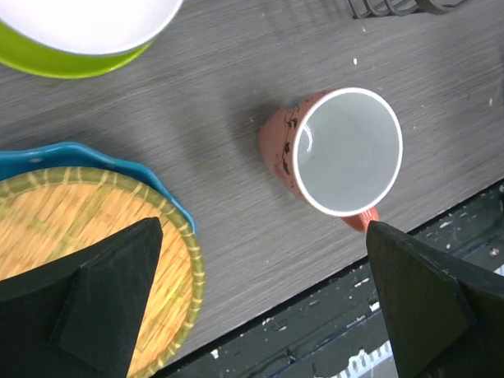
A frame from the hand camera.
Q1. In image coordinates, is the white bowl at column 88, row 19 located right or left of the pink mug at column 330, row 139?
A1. Left.

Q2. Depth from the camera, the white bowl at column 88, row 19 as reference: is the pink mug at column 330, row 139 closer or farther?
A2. Farther.

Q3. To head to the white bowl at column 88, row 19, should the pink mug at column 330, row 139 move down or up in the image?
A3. Up.

